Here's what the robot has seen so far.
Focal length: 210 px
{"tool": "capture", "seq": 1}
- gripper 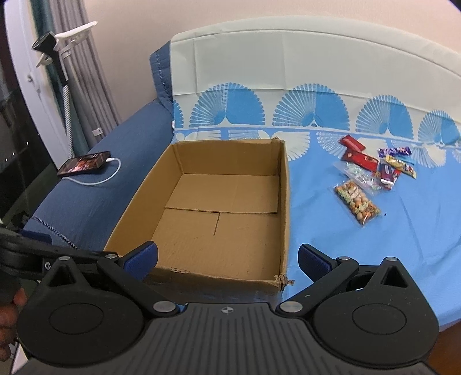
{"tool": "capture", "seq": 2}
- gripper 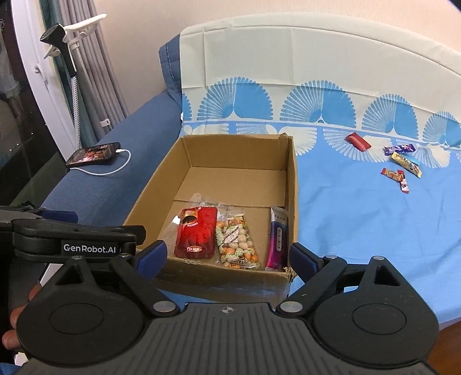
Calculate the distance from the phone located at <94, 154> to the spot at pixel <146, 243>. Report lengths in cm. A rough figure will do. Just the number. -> 28
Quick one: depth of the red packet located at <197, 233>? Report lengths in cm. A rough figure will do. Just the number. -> 41
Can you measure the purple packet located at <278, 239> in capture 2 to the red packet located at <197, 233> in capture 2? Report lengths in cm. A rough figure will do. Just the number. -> 15
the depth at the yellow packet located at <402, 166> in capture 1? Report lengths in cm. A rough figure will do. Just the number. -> 49
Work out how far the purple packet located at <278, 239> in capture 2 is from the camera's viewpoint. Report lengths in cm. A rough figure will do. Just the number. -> 38
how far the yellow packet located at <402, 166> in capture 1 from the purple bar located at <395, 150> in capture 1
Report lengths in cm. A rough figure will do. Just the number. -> 7
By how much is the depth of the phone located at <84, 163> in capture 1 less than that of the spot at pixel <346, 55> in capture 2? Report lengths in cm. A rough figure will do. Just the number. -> 8
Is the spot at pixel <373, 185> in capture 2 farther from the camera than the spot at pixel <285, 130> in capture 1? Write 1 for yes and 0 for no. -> 0
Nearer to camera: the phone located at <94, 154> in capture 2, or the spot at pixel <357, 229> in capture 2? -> spot at pixel <357, 229> in capture 2
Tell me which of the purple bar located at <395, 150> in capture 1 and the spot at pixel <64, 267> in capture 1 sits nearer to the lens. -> spot at pixel <64, 267> in capture 1
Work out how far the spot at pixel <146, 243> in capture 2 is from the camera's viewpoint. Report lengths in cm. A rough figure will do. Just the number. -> 40
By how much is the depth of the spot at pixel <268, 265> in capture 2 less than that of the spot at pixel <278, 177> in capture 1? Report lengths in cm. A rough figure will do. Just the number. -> 19
